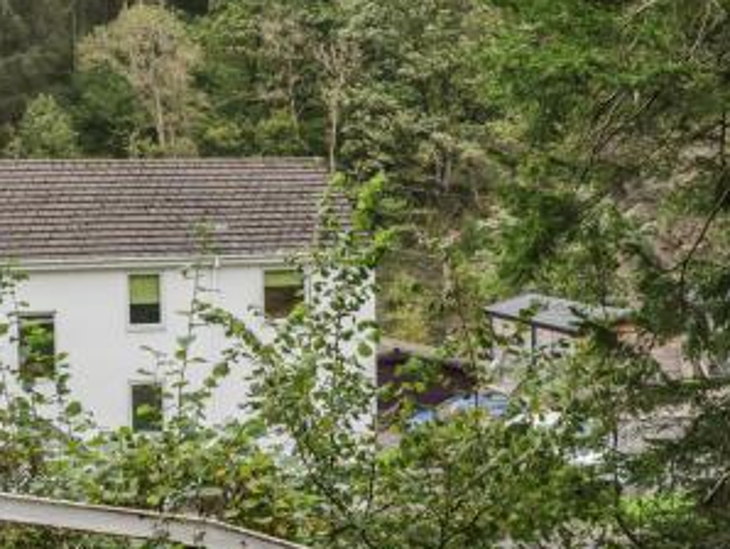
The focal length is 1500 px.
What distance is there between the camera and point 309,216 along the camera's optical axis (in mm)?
38055

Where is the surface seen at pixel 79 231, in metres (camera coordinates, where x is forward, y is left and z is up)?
(36.39, 6.96, 1.04)

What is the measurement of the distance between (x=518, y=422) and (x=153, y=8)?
6064 centimetres

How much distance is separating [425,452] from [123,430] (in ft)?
6.38

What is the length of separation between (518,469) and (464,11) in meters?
50.4

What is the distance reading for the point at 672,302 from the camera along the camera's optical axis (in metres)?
11.9

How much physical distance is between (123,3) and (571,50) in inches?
2700

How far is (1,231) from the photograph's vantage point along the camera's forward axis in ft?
118

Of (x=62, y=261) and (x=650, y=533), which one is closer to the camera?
(x=650, y=533)

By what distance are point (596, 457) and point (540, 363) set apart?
1.64m

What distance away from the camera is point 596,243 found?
1119 cm

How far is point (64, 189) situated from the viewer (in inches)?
1483

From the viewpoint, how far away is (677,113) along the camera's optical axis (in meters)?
10.3

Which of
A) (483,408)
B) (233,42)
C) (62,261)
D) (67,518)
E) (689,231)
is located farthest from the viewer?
(233,42)

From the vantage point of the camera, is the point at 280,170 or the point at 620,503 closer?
the point at 620,503

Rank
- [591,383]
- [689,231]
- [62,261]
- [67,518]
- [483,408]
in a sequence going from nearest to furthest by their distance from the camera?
1. [67,518]
2. [483,408]
3. [591,383]
4. [689,231]
5. [62,261]

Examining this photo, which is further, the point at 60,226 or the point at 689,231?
the point at 60,226

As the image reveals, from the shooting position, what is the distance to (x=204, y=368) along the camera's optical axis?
31243mm

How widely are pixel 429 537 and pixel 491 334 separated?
1.49m

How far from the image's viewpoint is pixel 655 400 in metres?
11.9

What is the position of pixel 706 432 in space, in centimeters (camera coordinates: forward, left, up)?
(1205, -274, -127)

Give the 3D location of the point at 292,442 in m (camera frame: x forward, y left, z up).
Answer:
(8.94, 0.43, -1.00)

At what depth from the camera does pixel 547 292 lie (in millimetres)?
11613
